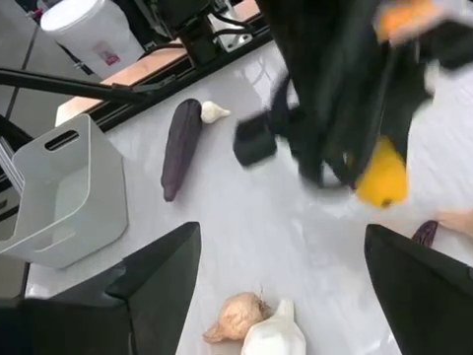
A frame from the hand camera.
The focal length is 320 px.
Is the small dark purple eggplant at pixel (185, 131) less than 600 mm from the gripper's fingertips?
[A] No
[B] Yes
B
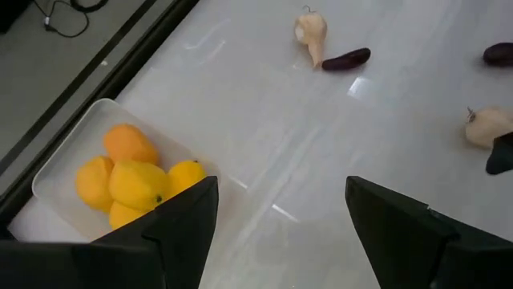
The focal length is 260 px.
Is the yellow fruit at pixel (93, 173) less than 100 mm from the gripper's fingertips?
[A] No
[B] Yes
A
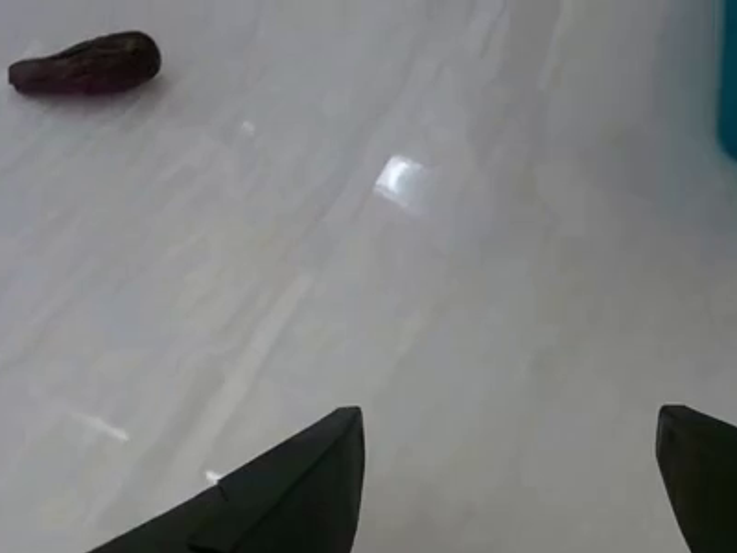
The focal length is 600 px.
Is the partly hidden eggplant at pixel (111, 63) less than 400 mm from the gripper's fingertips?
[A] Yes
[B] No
A
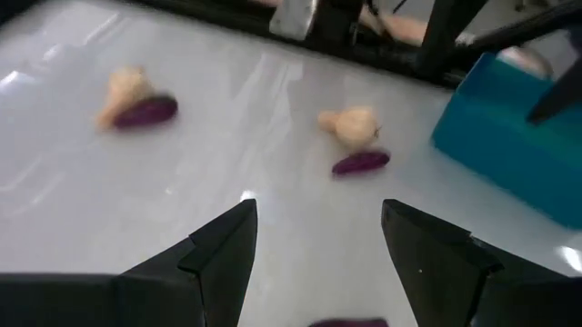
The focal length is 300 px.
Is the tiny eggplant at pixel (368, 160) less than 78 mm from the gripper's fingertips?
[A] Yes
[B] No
B
